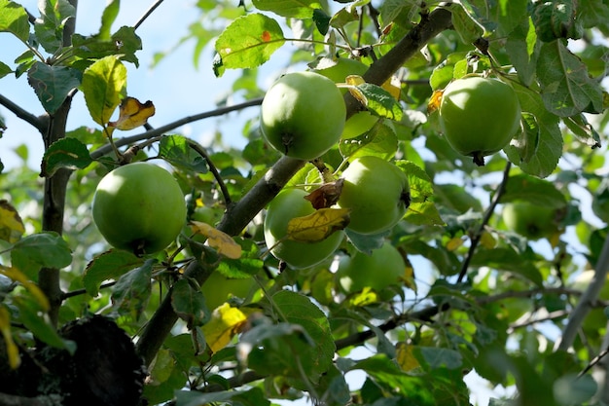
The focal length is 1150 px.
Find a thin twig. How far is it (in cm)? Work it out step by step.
Location: (172, 127)
Opposite edges: (90, 154), (262, 99)
Size in the image = sqrt((262 - 90)^2 + (154 - 99)^2) = 181 px
Actual size ≈ 16.3 cm
Distance = focal length * actual size / size in the image = 1150 * 16.3 / 181 = 103.6 cm
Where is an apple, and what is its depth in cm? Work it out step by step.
Location: (139, 207)
Opposite edges: (95, 190), (182, 226)
Size in the image = sqrt((182 - 95)^2 + (226 - 190)^2) = 94 px
Actual size ≈ 6.7 cm
Distance = focal length * actual size / size in the image = 1150 * 6.7 / 94 = 82.0 cm
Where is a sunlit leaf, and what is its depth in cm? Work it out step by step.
Location: (566, 82)
Opposite edges: (542, 45), (589, 112)
Size in the image = sqrt((589 - 542)^2 + (112 - 45)^2) = 82 px
Actual size ≈ 6.2 cm
Distance = focal length * actual size / size in the image = 1150 * 6.2 / 82 = 87.0 cm
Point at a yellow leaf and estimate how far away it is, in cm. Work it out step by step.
Location: (317, 225)
Opposite edges: (287, 235), (348, 215)
Size in the image = sqrt((348 - 287)^2 + (235 - 215)^2) = 64 px
Actual size ≈ 4.6 cm
Distance = focal length * actual size / size in the image = 1150 * 4.6 / 64 = 82.7 cm
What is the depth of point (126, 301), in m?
0.816
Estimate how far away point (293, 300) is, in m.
0.911
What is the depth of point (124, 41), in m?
0.943
